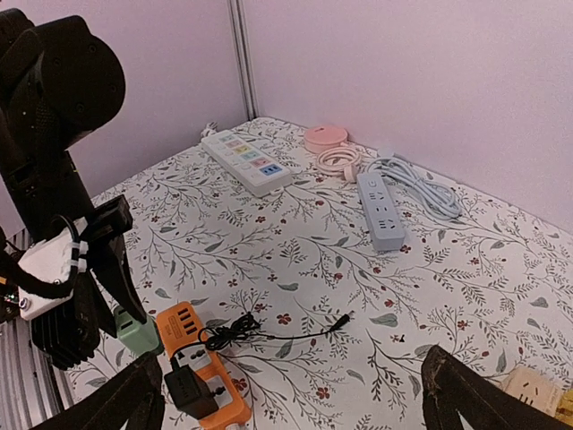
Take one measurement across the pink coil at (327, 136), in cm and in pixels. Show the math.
Actual span ≈ 10.3 cm
Opposite edges: (304, 144), (346, 130)
Span in the image = √((346 - 304)² + (144 - 130)²) = 44 px
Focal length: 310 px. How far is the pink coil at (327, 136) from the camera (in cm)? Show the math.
Distance from the camera = focal length · actual span / span in the image = 310 · 10.3 / 44 = 72.6 cm
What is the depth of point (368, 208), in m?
0.457
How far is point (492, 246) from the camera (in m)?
0.394
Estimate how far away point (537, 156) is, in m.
0.388
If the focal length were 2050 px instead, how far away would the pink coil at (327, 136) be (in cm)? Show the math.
Distance from the camera = focal length · actual span / span in the image = 2050 · 10.3 / 44 = 479.9 cm
